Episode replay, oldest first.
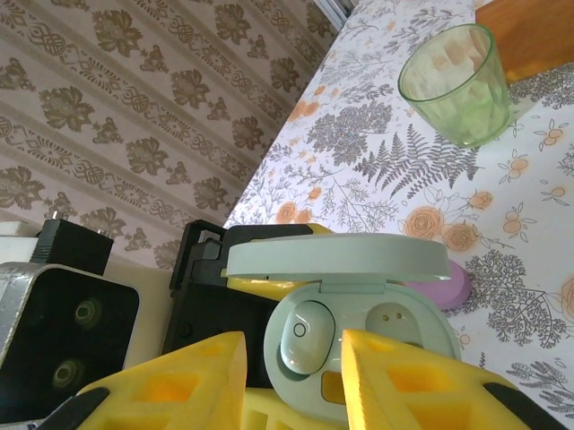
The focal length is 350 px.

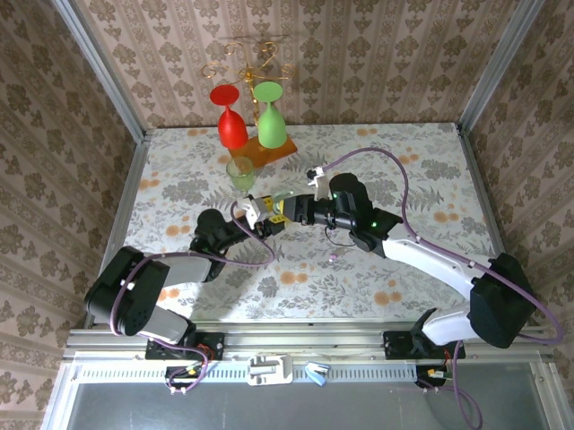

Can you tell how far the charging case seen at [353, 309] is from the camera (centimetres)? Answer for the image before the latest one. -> 10.4 cm.
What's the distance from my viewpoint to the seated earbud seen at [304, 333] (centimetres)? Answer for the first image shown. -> 10.6 cm.
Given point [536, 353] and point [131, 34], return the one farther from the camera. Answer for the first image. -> Point [131, 34].
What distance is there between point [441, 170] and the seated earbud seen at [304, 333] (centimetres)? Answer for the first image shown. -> 31.3 cm.
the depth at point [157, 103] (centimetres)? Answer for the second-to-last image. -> 59.6 cm.
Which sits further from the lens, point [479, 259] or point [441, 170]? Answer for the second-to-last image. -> Point [441, 170].
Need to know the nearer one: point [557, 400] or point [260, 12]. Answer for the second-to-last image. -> Point [557, 400].
